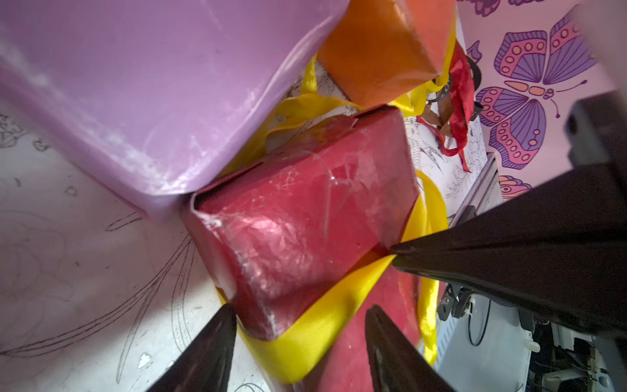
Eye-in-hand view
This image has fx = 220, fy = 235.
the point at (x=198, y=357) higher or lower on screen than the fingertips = lower
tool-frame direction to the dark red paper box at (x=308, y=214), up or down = up
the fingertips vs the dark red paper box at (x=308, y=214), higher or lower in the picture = lower
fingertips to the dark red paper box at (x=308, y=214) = 42 millimeters
